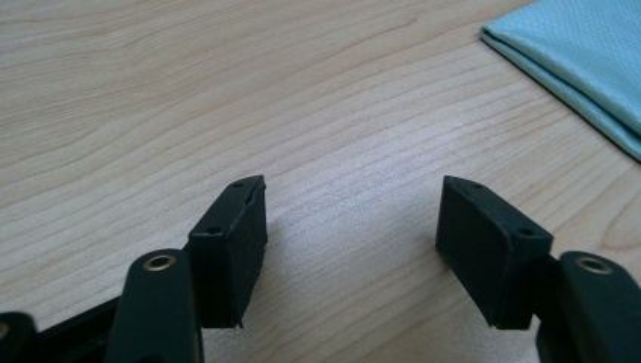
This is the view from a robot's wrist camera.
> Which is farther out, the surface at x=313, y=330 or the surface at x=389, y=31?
the surface at x=389, y=31
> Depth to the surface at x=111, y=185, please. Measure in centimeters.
11.9 cm
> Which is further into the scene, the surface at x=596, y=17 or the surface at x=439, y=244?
the surface at x=596, y=17
